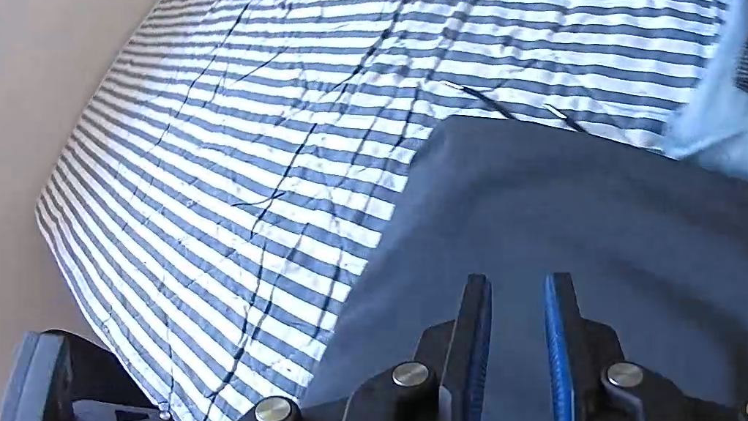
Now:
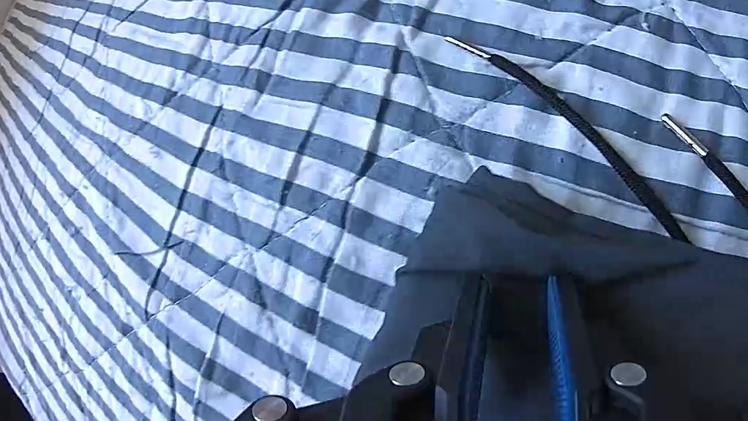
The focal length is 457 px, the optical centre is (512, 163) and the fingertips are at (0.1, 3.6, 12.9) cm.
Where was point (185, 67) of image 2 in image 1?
[291, 105]
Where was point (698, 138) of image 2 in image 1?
[562, 112]
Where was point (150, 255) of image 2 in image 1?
[259, 203]
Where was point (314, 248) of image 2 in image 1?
[367, 180]
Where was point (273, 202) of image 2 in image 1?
[347, 163]
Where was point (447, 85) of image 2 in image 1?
[441, 103]
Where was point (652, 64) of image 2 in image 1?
[542, 83]
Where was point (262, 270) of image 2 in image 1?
[336, 197]
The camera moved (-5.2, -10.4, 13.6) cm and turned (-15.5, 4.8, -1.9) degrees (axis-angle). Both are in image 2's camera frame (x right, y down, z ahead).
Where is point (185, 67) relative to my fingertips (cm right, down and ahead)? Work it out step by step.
In image 1: (291, 105)
Lens distortion: too large to triangulate
Estimated depth ≈ 19.7 cm
Right of the camera ≈ -17.8 cm
Down from the camera ≈ -5.2 cm
Offset = (right, down, depth) - fingertips = (-17.8, -5.2, 19.7) - (0.1, 3.6, 12.9) = (-17.9, -8.8, 6.8) cm
Between the fingers? no
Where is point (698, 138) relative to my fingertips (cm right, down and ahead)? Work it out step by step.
In image 1: (562, 112)
Lens distortion: small
With the camera's turn undone = (562, 112) rotated by (15.5, -4.8, 1.9) degrees = (529, -19)
Disparity in x = 529 - 698 = -169 px
Pixels from centre = 529 - 512 = 17 px
Depth = (focal length × move right - pixels from centre × move ahead) / disparity = (457 × (-5.2) - 17 × 13.6) / (-169) = (-2376.4 - 231.2) / (-169) = -2607.6 / (-169) = 15.4 cm
Right of the camera ≈ 6.7 cm
Down from the camera ≈ -0.9 cm
Offset = (right, down, depth) - fingertips = (6.7, -0.9, 15.4) - (0.1, 3.6, 12.9) = (6.6, -4.5, 2.5) cm
Between the fingers? no
